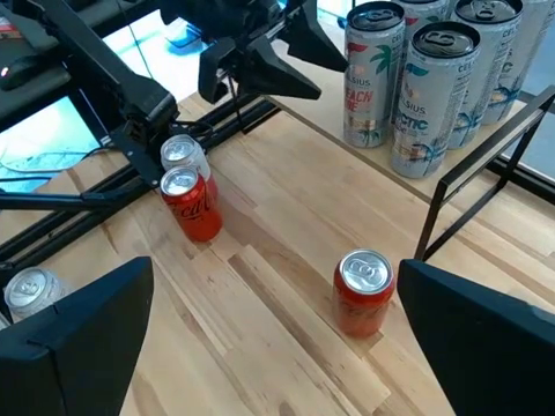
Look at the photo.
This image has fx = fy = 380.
The tall silver printed beverage can located at (444, 45) is approximately 5.3 centimeters in width.
The breadth of the red can located at (187, 197) is about 6.0 centimeters.
Tip to tip, the tall silver printed beverage can located at (444, 45) measures about 15.7 centimeters.
The range from the camera to the black-topped can located at (490, 16) is 32.7 centimeters.
